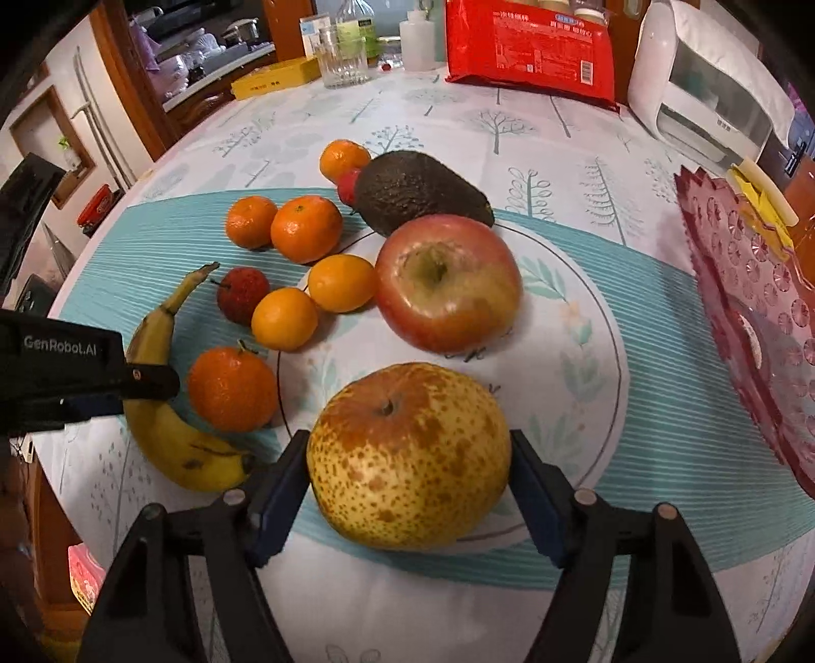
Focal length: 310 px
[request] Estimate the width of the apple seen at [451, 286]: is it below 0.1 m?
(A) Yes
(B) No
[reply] A
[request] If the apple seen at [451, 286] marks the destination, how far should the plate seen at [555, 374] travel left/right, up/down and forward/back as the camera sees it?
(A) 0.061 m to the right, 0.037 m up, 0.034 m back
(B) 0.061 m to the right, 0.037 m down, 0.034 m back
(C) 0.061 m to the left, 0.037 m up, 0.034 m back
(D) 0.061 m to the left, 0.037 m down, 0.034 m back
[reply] C
